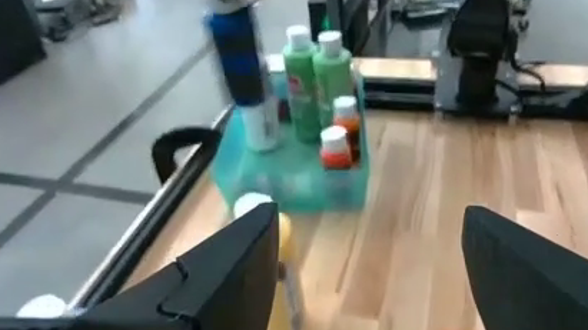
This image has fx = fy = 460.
Query: Depth estimate for pixel 564,85, please. Use mm.
Result: 704
Query: Work out which of pixel 16,267 and pixel 243,302 is closer to the camera.
Result: pixel 243,302
Query: Which one's further back, pixel 109,186 or pixel 96,42?
Result: pixel 96,42
Query: Which is closer to the camera if you compare pixel 520,315 and pixel 283,287?
Result: pixel 520,315
